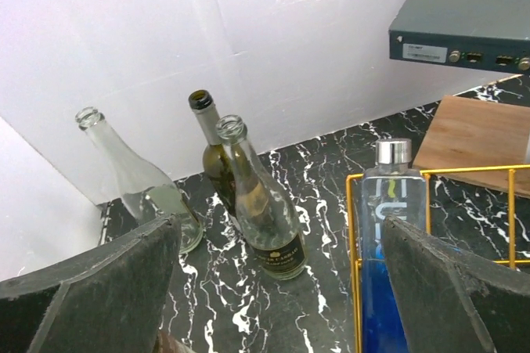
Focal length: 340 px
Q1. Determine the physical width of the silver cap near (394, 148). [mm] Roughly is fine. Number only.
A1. 33

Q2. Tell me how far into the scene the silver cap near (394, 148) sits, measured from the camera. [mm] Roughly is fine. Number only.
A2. 323

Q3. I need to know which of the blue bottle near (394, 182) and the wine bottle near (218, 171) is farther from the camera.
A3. wine bottle

